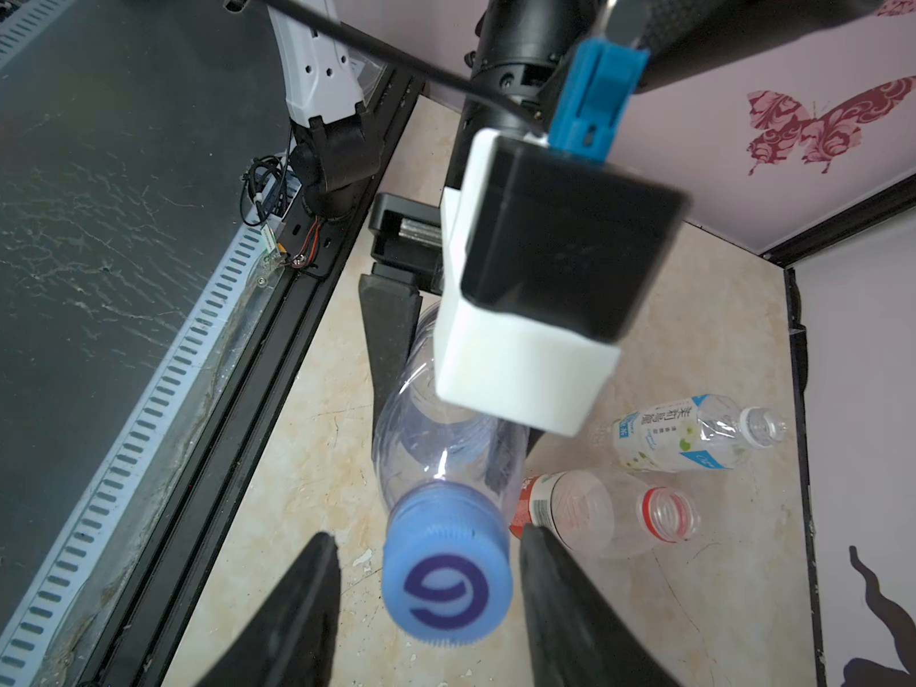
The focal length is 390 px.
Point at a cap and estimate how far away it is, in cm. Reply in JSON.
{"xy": [445, 549], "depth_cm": 7.6}
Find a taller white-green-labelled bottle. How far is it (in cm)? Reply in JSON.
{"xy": [701, 433], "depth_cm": 32.9}
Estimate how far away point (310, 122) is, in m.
0.357
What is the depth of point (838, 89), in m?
0.505
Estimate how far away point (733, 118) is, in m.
0.574
